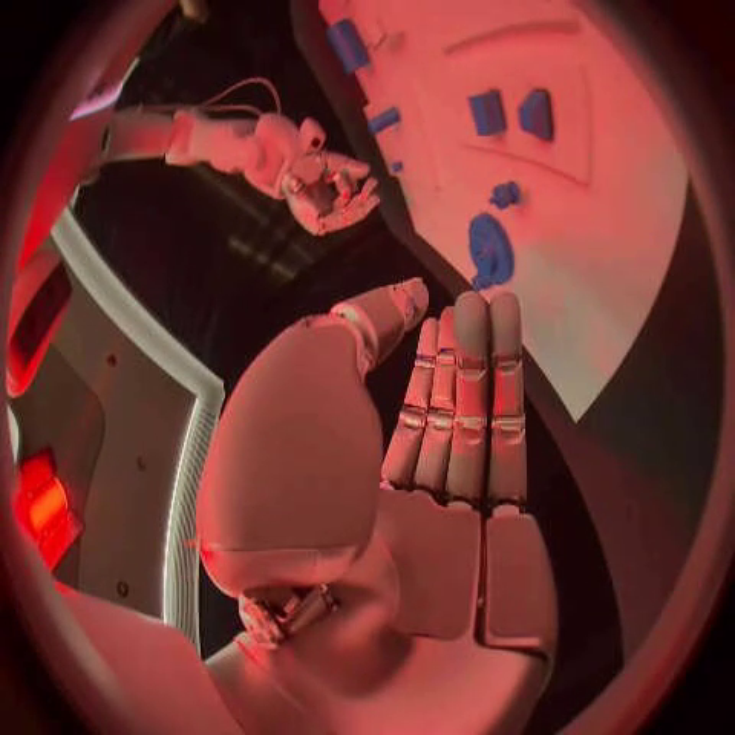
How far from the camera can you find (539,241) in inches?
4.45

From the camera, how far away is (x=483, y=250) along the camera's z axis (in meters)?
0.17

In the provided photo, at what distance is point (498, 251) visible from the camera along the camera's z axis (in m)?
0.16

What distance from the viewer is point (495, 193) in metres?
0.13

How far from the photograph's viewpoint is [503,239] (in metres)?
0.15

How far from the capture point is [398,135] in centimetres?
19.2

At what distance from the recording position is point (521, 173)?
3.68 inches

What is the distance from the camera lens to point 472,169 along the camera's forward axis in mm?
135

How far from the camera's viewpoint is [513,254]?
15.0cm
